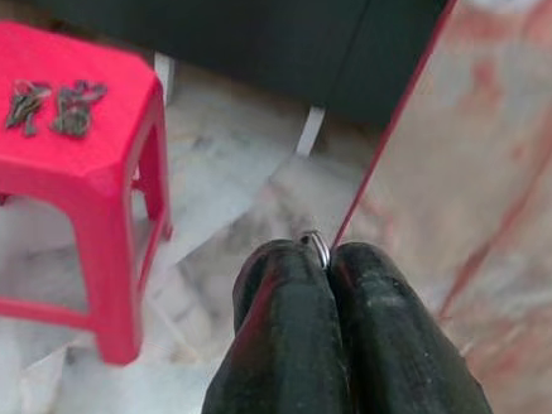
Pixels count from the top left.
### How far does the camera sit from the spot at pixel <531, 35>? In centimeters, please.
34.4 centimeters

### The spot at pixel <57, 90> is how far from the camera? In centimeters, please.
69.2 centimeters

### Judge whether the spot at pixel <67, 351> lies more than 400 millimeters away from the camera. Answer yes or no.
yes

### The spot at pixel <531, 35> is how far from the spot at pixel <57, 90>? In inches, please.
22.8 inches

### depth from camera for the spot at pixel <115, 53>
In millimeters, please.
777 millimeters

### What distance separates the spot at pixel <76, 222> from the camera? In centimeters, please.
66.9 centimeters

